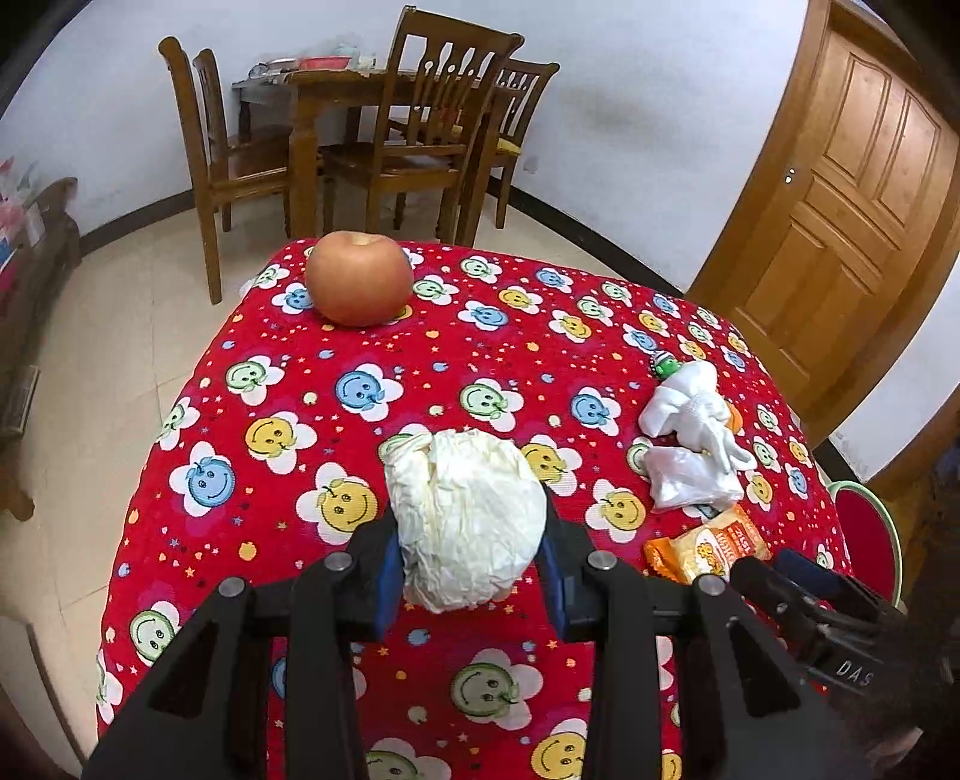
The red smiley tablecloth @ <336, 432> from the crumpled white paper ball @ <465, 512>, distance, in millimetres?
117 mm or so.
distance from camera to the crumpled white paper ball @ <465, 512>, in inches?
Looks like 3.7 in.
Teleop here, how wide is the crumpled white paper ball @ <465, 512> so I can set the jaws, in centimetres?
About 4.2 cm across.
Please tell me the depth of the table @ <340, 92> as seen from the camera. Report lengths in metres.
I'd say 0.680 m.
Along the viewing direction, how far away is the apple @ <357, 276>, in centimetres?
Its depth is about 21.6 cm.
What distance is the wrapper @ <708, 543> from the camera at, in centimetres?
16.0 cm from the camera.
